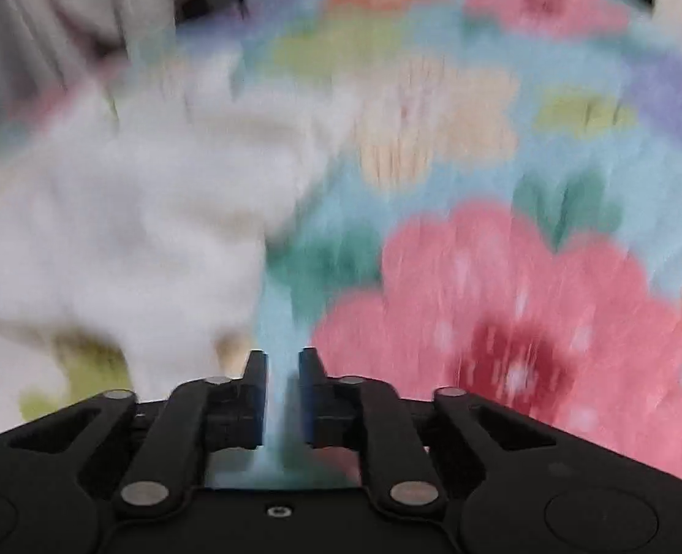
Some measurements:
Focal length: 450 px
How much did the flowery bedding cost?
The photo gives no way to tell what it cost.
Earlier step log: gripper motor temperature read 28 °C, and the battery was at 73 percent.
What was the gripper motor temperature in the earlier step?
The gripper motor temperature was 28 °C.
In three-dimensional space, how far apart are the surface at (470,338) and the surface at (456,228)?
54 mm.
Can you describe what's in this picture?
A black two-fingered gripper is above a light blue fabric printed with big colourful flowers, with a crumpled white cloth lying on the left, all slightly blurred.
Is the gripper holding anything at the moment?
No, there is nothing between its two fingers.
What's the camera depth reading for the surface at (447,85)?
267 mm.
Farther one, the surface at (430,516) or the floral quilt at (529,300)?
The floral quilt at (529,300).
